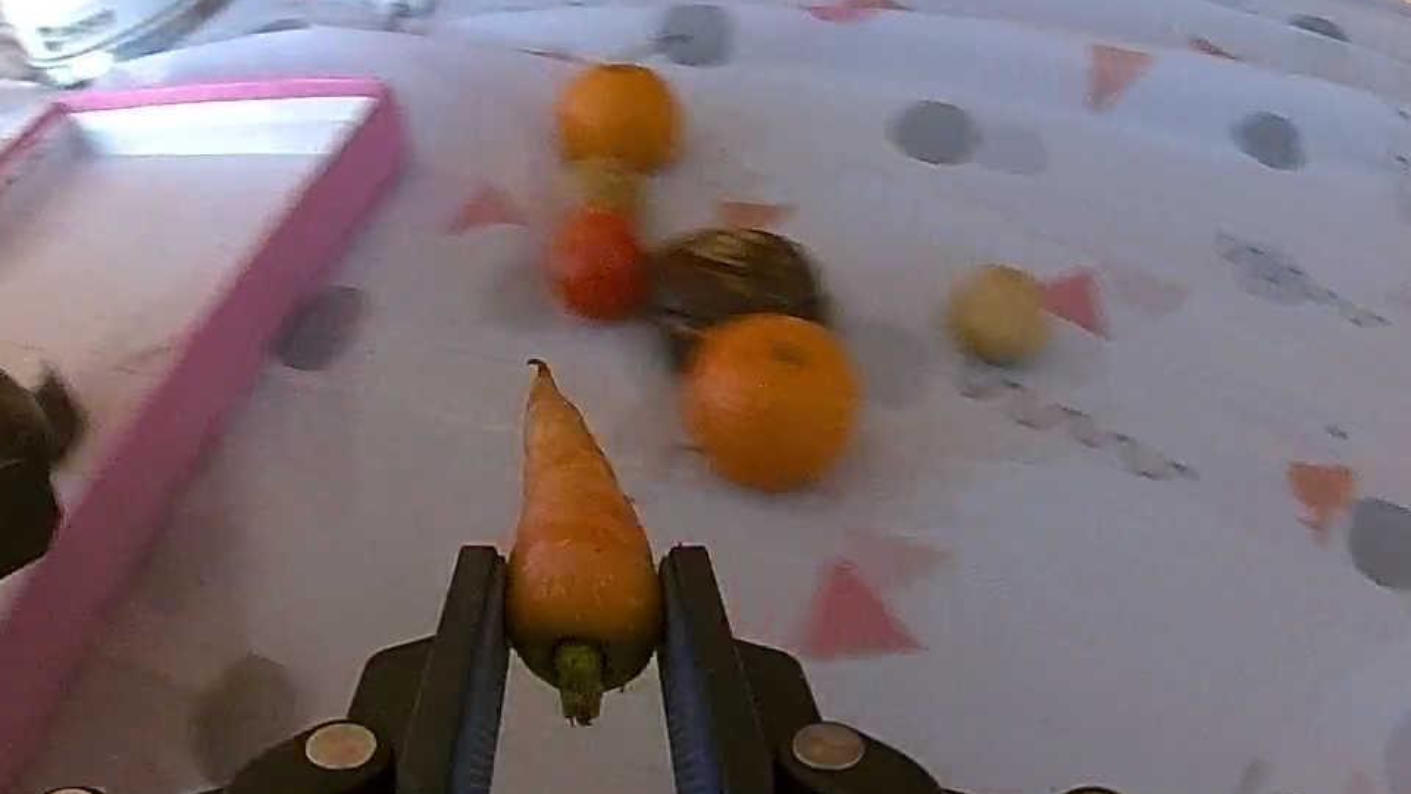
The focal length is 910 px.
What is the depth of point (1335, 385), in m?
0.19
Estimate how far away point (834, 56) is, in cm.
31.2
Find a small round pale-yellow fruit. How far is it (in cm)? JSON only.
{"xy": [995, 309], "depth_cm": 21.2}
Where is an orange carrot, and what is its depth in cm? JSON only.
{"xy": [587, 607], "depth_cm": 10.5}
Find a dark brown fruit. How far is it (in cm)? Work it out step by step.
Pixel: (710, 277)
Edge pixels: (650, 311), (810, 262)
Apparent span = sqrt((810 - 650)**2 + (311 - 262)**2) = 167 px
True span ~ 4.3 cm
Depth = focal length * true span / apparent span = 910 * 4.3 / 167 = 23.4 cm
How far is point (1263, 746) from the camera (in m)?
0.13
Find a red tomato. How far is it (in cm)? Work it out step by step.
Pixel: (596, 263)
Edge pixels: (595, 206), (595, 319)
Apparent span = 319 - 206 = 113 px
True span ~ 3.0 cm
Depth = focal length * true span / apparent span = 910 * 3.0 / 113 = 24.2 cm
